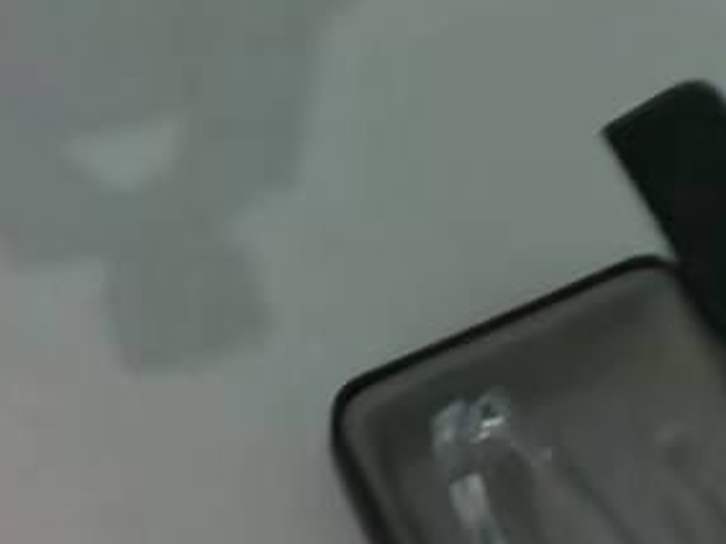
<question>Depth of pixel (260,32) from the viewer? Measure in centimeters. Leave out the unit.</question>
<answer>30.2</answer>
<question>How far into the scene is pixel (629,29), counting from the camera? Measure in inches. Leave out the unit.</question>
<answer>12.1</answer>
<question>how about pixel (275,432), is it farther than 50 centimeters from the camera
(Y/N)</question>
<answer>N</answer>
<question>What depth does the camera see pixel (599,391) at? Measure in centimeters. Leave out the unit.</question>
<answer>27.1</answer>
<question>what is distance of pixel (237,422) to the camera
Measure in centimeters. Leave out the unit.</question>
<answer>26.6</answer>
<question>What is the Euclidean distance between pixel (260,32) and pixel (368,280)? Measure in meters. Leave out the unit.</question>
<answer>0.057</answer>
